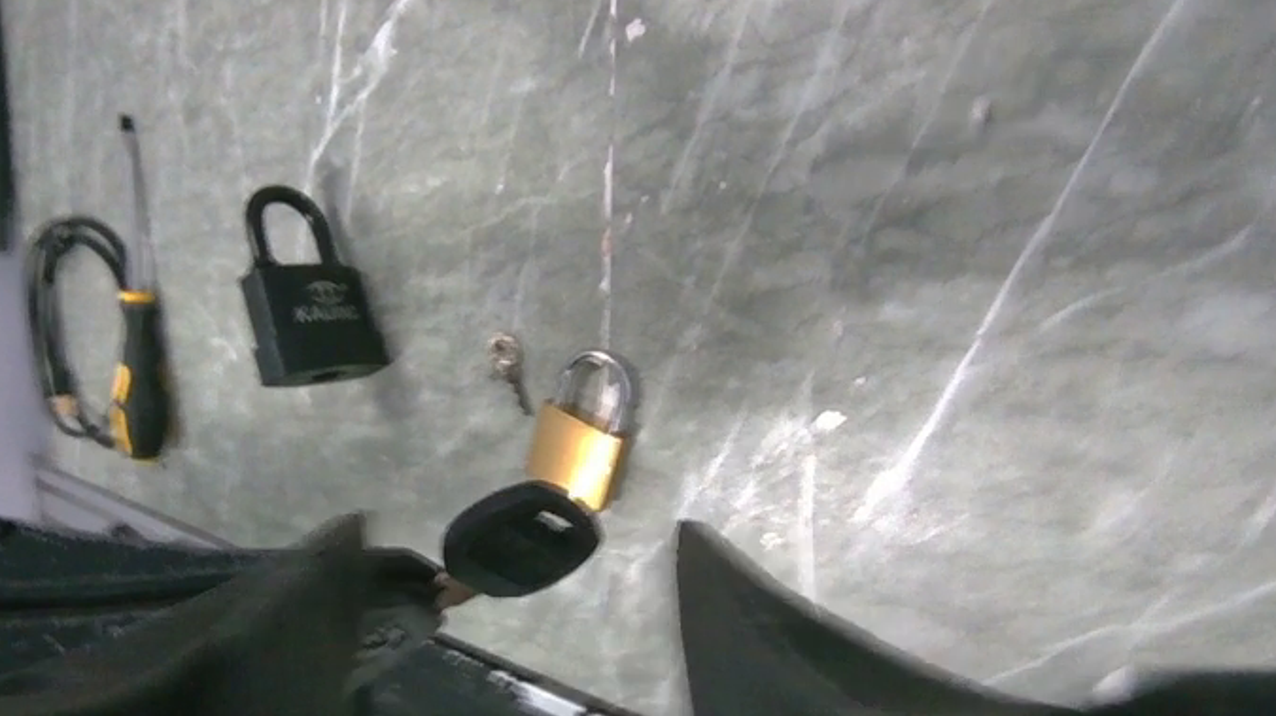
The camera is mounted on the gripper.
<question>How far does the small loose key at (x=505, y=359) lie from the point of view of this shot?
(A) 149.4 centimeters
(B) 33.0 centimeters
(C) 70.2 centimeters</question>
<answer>B</answer>
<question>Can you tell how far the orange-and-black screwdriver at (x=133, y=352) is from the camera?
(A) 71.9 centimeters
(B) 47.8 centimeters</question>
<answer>B</answer>
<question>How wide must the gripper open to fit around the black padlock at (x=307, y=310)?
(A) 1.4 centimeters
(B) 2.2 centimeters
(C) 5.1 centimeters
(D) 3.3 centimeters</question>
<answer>C</answer>
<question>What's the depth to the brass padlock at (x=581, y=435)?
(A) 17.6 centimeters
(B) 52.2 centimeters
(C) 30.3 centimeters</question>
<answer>C</answer>
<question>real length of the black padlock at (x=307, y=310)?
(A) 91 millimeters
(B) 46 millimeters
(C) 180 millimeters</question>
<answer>A</answer>
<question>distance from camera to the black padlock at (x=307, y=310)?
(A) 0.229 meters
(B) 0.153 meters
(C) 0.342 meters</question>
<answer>C</answer>
